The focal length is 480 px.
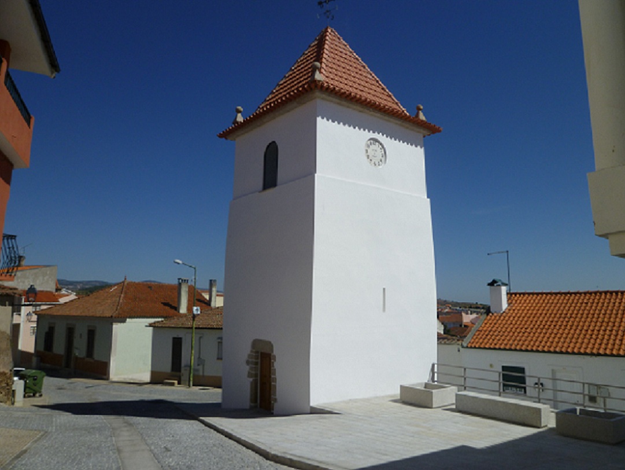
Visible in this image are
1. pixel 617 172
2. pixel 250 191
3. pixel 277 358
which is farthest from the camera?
pixel 250 191

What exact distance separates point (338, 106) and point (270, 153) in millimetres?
2372

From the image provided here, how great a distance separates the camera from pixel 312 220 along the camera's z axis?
1130cm

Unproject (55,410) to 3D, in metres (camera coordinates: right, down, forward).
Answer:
(-7.52, 5.14, 13.99)

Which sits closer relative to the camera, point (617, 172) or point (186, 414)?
point (617, 172)

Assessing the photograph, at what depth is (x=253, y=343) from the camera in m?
12.6

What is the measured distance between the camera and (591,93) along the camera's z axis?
4055 millimetres

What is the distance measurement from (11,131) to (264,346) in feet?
23.7

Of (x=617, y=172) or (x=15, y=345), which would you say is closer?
(x=617, y=172)

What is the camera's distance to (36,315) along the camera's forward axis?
34.3 meters

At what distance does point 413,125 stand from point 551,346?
8.73 meters

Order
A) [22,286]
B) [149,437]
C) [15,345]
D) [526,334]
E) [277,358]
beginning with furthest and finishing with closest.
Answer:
[15,345], [22,286], [526,334], [277,358], [149,437]

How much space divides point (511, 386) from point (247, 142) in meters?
12.3

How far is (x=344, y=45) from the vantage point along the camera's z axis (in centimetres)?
1492

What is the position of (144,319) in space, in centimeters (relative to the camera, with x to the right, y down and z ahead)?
(-992, 496, 2814)

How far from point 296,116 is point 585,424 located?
920cm

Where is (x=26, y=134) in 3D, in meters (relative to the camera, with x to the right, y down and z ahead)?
(-5.69, -2.00, 9.50)

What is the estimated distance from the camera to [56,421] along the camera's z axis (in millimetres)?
11227

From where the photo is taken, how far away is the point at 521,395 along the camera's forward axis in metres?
16.0

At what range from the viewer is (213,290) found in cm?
3366

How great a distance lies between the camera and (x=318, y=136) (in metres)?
11.7

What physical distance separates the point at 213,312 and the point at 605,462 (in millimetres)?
24025
